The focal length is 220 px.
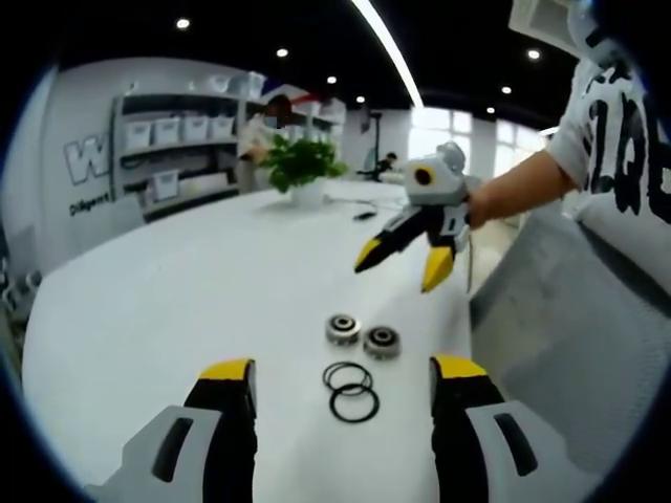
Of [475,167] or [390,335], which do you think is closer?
[390,335]

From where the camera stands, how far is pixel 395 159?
176.65 inches

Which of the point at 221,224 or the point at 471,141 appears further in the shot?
the point at 471,141

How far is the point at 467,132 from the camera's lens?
385.6 centimetres

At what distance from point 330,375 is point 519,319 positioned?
260 millimetres

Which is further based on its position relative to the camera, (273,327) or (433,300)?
(433,300)

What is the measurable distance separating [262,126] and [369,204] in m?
1.167

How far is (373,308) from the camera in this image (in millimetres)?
311

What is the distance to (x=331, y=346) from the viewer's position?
0.244 meters

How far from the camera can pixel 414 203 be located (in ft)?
0.964

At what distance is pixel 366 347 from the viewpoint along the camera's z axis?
23.1 cm

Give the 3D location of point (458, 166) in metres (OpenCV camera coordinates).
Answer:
(0.151, -0.116, 0.235)

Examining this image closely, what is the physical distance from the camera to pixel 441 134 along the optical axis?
412.9 cm

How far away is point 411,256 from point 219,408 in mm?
471

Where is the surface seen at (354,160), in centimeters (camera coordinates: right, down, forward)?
(37.5, -234.2, 502.4)

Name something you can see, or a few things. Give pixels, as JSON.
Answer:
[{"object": "rings", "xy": [351, 391]}]

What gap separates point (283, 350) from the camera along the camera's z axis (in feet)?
0.771

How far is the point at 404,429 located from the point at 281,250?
426 mm
